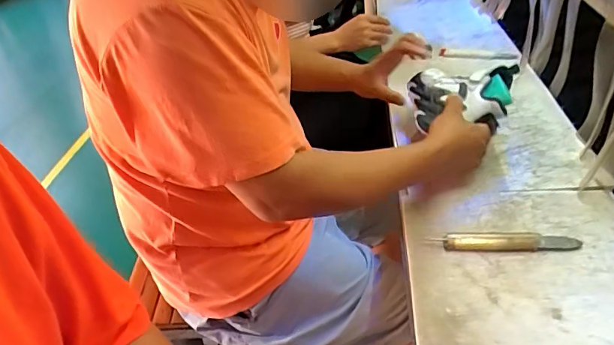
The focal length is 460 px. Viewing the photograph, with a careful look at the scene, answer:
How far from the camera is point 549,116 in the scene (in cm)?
85.8

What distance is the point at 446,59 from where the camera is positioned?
3.639 ft

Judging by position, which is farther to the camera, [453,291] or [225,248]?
[225,248]

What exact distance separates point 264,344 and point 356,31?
27.48 inches

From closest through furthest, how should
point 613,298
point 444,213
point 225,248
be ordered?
point 613,298 → point 444,213 → point 225,248

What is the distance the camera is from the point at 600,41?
73.2 centimetres

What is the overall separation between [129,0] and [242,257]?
0.428 m

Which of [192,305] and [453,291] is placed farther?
[192,305]

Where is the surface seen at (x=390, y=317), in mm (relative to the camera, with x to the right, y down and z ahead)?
(153, 266, 846)

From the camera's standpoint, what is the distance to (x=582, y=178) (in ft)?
2.255

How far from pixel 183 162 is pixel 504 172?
49.7 cm

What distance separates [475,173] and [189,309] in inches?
20.47

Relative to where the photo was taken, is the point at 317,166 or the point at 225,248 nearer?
the point at 317,166

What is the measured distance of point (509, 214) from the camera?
0.653 m

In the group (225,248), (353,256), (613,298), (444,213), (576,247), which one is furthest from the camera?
(353,256)

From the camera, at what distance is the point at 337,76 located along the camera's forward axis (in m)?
0.835

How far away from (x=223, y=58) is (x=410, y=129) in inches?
20.88

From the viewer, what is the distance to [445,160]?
24.31 inches

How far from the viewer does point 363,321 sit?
79.2 cm

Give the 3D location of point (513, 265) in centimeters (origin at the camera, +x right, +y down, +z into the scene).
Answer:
(26.1, 11.8, 58.4)

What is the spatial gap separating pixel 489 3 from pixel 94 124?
1214 mm

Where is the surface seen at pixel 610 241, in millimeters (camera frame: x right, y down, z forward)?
(392, 90, 597)

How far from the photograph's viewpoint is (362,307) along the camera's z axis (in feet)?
2.559
